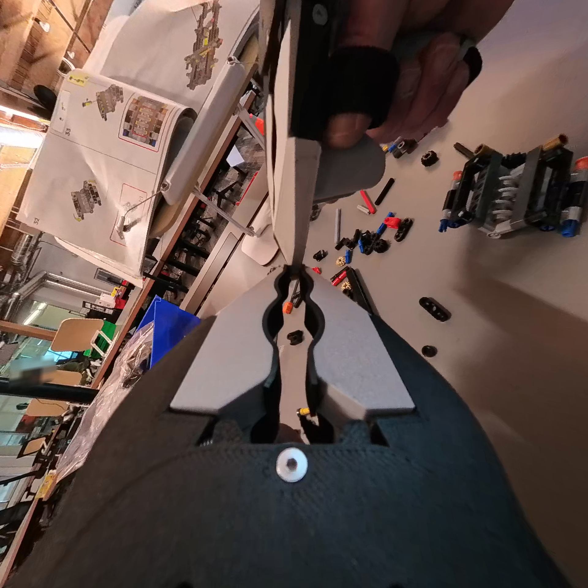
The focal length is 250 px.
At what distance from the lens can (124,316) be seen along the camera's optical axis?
2018 mm

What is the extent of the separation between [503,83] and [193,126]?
33.2 cm

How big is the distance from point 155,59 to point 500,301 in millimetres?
516

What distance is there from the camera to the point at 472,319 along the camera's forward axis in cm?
16.1

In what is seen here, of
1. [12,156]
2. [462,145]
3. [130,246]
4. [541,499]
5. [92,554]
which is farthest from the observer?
[12,156]

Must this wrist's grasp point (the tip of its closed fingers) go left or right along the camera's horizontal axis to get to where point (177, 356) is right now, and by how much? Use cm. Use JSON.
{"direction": "left", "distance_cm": 3.7}

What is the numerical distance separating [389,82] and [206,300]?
1.790 feet

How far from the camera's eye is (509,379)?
137 mm

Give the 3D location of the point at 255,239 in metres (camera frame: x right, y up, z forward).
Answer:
(-0.077, 0.109, 0.493)

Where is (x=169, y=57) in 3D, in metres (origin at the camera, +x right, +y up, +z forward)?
(-0.178, 0.338, 0.353)

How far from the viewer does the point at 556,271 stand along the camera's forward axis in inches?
5.48

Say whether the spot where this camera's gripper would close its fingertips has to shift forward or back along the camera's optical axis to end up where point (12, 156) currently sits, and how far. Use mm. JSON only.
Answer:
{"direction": "forward", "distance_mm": 4026}

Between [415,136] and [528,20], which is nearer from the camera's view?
[415,136]

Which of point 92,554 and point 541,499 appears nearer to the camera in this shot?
point 92,554

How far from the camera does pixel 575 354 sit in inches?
4.81

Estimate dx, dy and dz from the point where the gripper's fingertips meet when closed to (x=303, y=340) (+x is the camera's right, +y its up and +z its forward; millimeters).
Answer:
(11, -67, 125)

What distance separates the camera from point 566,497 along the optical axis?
0.354ft

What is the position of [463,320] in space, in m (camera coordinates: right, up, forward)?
(0.113, -0.018, 0.165)

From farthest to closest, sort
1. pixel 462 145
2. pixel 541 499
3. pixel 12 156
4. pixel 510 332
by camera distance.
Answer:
pixel 12 156, pixel 462 145, pixel 510 332, pixel 541 499

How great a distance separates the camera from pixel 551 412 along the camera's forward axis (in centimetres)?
12.0

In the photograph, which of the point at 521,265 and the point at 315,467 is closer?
the point at 315,467

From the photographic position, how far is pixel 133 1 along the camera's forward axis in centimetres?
480.1

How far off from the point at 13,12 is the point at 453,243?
243.44 inches

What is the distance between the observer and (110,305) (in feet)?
10.945

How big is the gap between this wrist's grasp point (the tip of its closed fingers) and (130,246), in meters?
0.306

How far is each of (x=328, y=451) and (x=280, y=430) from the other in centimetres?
21.6

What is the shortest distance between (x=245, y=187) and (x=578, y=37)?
157.52 inches
